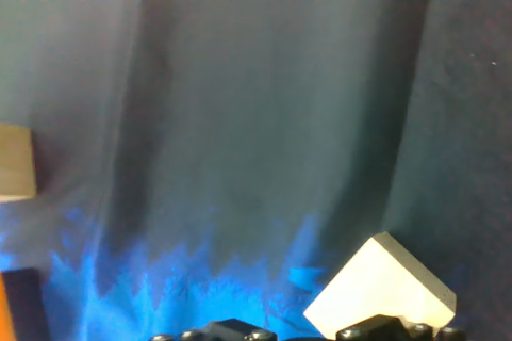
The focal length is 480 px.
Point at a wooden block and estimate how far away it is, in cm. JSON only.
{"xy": [3, 169], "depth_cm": 38.2}
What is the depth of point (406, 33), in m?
0.322
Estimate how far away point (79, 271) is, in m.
0.388
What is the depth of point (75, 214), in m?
0.391
